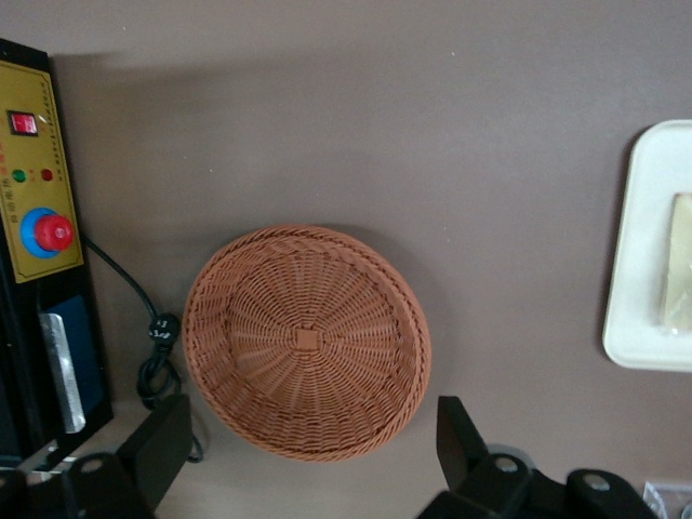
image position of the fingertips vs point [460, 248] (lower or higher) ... Lower.
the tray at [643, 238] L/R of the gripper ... Right.
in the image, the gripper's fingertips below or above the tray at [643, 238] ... Below.
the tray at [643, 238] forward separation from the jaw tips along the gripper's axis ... 29.0 cm.
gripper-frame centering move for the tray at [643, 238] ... 32.9 cm right, 3.3 cm up.
